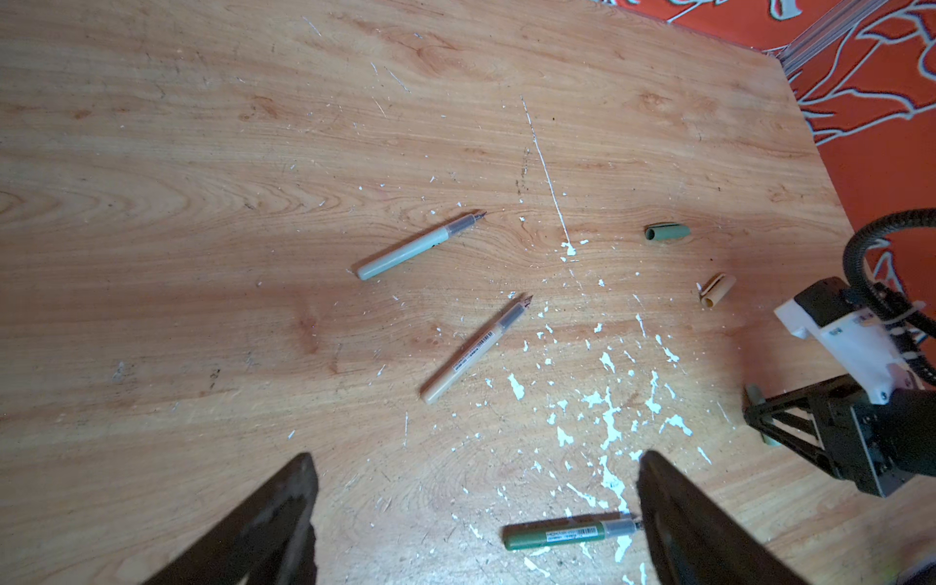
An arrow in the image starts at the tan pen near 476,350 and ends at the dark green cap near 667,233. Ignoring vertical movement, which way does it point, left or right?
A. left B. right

B

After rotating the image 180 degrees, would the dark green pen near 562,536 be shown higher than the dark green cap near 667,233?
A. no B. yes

B

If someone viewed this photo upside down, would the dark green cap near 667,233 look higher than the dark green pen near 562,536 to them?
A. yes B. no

B

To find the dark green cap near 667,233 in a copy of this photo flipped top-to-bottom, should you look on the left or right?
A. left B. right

B

